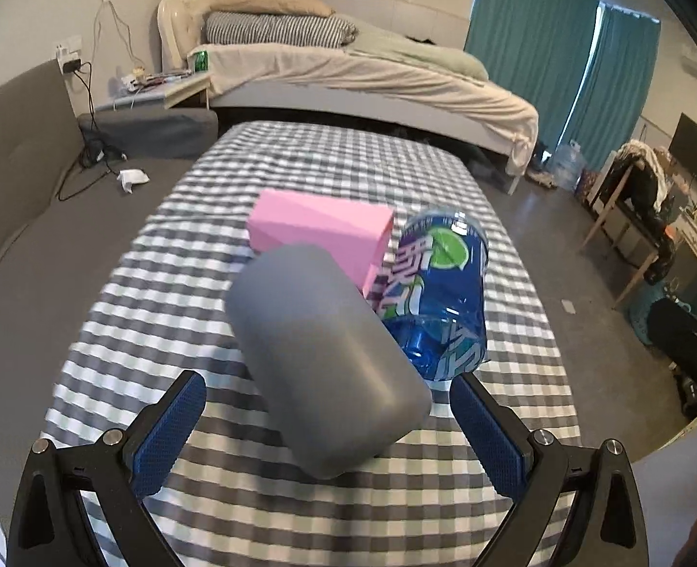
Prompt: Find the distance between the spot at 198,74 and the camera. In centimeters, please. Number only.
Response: 99.2

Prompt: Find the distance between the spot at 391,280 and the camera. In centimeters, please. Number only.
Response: 17.9

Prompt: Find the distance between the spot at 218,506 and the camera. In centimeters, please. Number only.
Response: 10.9

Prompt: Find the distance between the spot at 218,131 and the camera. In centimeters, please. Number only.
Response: 75.6

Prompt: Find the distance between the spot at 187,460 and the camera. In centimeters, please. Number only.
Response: 12.1

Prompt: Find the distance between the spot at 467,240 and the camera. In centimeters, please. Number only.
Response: 18.1

